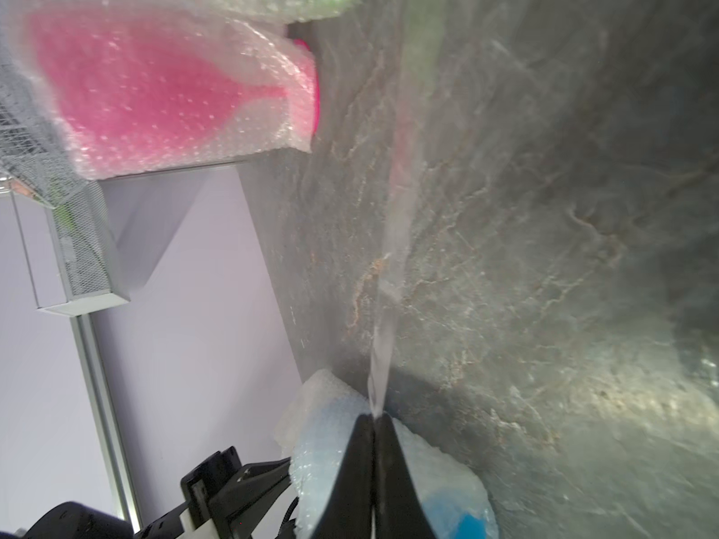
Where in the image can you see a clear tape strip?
(391,261)

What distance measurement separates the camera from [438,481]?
0.183 meters

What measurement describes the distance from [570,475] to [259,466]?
0.300 m

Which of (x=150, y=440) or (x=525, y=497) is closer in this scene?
(x=525, y=497)

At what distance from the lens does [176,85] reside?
202mm

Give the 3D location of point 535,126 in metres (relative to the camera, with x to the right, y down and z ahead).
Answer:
(0.064, -0.049, 0.106)

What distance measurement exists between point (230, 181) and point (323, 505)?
770 millimetres

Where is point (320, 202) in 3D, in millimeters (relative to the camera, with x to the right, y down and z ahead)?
(-40, -65, 312)

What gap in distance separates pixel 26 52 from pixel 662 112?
10.90 inches

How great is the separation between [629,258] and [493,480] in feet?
0.495

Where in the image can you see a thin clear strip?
(395,234)

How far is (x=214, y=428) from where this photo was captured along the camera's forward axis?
0.714 m

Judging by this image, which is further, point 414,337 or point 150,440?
point 150,440

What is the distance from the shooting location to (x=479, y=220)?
0.140 m

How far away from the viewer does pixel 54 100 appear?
169 millimetres

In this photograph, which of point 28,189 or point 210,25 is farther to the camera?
point 28,189

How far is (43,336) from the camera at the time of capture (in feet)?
2.061

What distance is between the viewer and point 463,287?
0.161m

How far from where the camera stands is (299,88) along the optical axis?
0.242 metres
